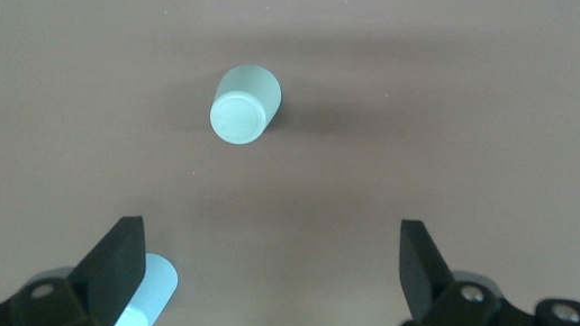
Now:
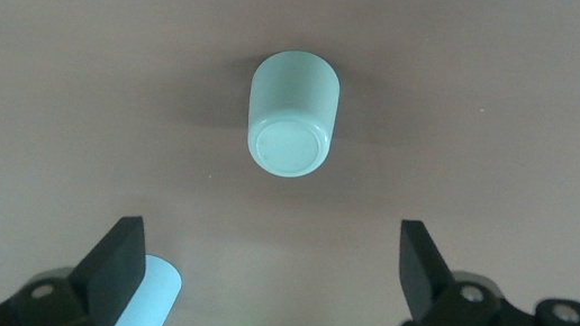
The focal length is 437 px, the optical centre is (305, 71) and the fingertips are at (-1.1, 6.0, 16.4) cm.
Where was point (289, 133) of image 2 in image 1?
[237, 108]
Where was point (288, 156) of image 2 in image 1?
[238, 127]
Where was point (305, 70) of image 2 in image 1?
[248, 71]
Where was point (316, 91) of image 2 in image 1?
[256, 82]
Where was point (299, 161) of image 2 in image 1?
[246, 129]
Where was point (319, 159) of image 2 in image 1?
[260, 127]
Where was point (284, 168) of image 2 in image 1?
[237, 136]
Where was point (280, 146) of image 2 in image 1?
[231, 120]
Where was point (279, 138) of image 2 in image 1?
[230, 114]
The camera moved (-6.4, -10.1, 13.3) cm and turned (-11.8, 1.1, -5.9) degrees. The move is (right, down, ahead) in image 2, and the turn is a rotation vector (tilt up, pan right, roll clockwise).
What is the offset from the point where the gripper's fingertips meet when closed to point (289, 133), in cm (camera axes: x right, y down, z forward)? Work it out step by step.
Match in image 1: (237, 108)
Lens distortion: small
Corrected for the turn = (237, 108) rotated by (11.8, -1.1, 5.9) degrees = (229, 10)
Disparity in y = 10 − 133 = -123 px
Pixels from centre = 10 − 71 = -61 px
Depth = (focal length × move down − pixels from centre × move ahead) / disparity = (437 × (-10.1) − (-61) × 13.3) / (-123) = (-4413.7 − (-811.3)) / (-123) = -3602.4 / (-123) = 29.3 cm
Right of the camera = (x − centre x) × depth / focal length = (289 − 305) × 29.3 / 437 = -1.1 cm
Down from the camera = (y − centre y) × depth / focal length = (133 − 71) × 29.3 / 437 = 4.2 cm
From the fingertips = (right, down, depth) − fingertips = (-1.1, 4.2, 29.3) − (-1.1, 6.0, 16.4) = (0.0, -1.8, 12.9) cm
Between the fingers? no
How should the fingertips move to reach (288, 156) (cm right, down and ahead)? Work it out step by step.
Match in image 1: (238, 127)
Lens distortion: small
Corrected for the turn = (238, 127) rotated by (11.8, -1.1, 5.9) degrees = (229, 29)
Disparity in y = 29 − 156 = -127 px
Pixels from centre = 29 − 71 = -42 px
Depth = (focal length × move down − pixels from centre × move ahead) / disparity = (437 × (-10.1) − (-42) × 13.3) / (-127) = (-4413.7 − (-558.6)) / (-127) = -3855.1 / (-127) = 30.4 cm
Right of the camera = (x − centre x) × depth / focal length = (288 − 305) × 30.4 / 437 = -1.2 cm
Down from the camera = (y − centre y) × depth / focal length = (156 − 71) × 30.4 / 437 = 5.9 cm
From the fingertips = (right, down, depth) − fingertips = (-1.2, 5.9, 30.4) − (-1.1, 6.0, 16.4) = (-0.1, -0.1, 14.0) cm
Between the fingers? no
